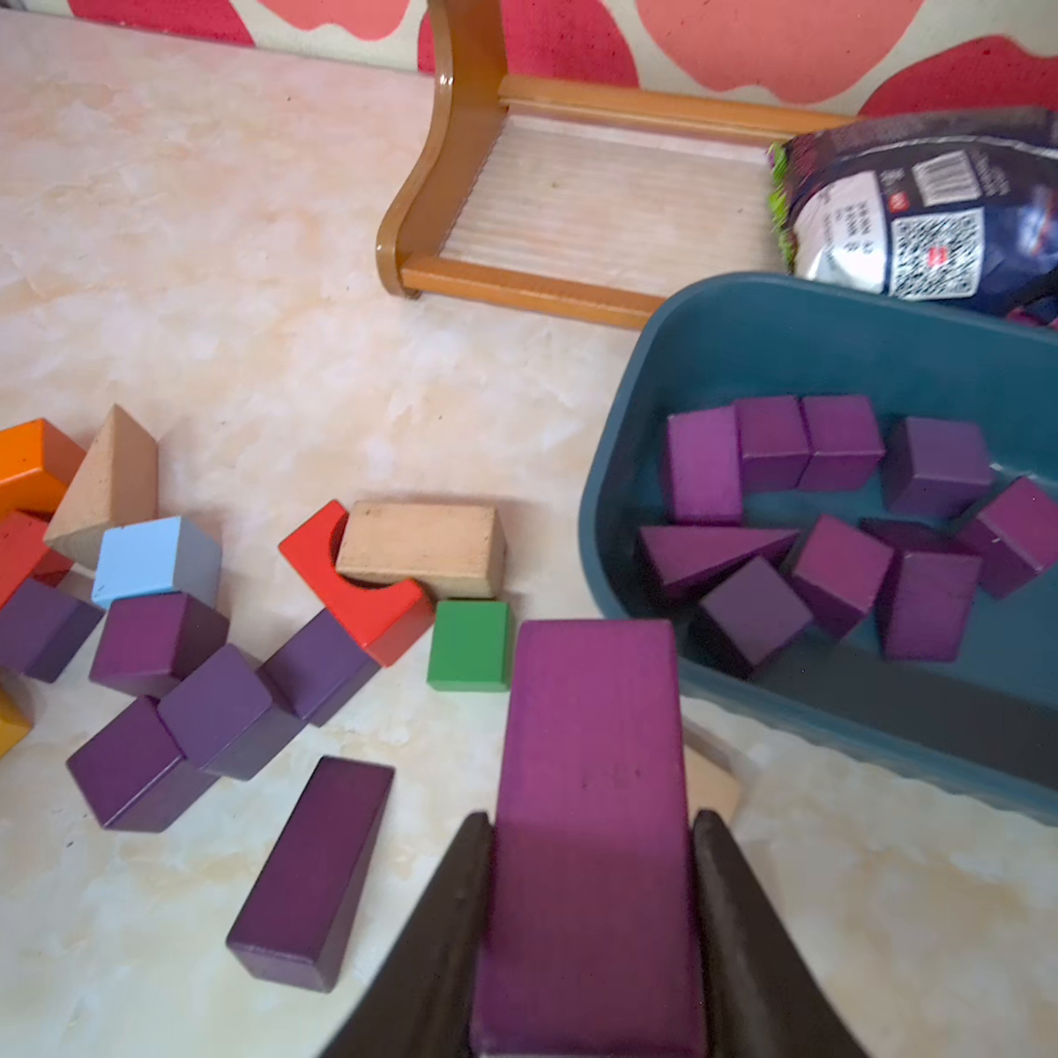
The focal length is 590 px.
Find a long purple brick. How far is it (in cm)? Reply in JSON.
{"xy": [590, 982], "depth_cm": 7.3}
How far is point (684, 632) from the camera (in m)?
0.238
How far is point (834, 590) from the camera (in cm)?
21.7
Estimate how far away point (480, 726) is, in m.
0.230
